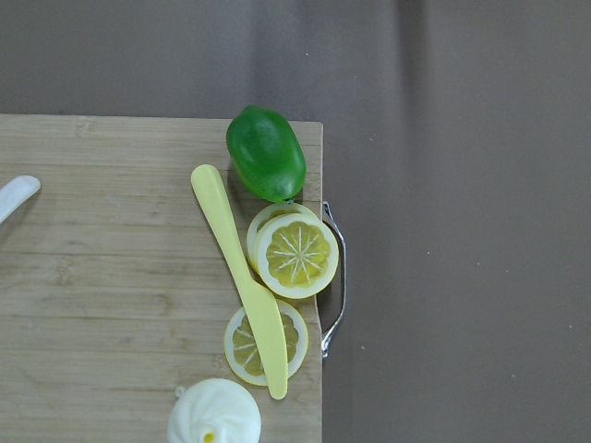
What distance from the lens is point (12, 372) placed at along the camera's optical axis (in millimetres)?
300

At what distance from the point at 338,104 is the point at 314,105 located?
2.0cm

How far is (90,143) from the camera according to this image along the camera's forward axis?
1.087 feet

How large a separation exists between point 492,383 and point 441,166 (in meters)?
0.170

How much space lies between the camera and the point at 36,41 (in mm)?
365

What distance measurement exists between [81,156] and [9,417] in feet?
0.631

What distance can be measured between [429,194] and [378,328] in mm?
114

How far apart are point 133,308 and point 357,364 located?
169mm

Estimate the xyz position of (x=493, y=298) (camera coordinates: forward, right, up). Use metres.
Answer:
(0.328, 0.151, -0.060)

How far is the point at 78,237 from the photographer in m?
0.318

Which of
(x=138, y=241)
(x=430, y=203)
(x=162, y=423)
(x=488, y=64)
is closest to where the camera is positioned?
(x=162, y=423)

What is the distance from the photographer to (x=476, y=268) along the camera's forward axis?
0.333 metres

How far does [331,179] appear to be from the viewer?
34.5 cm

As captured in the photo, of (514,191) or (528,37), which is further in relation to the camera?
(528,37)

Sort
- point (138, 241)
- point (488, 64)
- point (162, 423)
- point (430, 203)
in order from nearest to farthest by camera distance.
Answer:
point (162, 423)
point (138, 241)
point (430, 203)
point (488, 64)

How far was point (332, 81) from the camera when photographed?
1.188 feet

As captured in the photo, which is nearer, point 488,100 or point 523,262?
point 523,262

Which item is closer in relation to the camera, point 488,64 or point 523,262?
point 523,262

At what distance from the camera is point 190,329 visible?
30.6 cm

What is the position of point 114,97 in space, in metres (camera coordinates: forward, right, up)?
(0.356, -0.151, 0.102)

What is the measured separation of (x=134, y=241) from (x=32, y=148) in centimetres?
11.1

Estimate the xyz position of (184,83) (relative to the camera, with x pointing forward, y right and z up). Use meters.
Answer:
(0.360, -0.095, 0.115)

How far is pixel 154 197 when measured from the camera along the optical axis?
1.063 feet
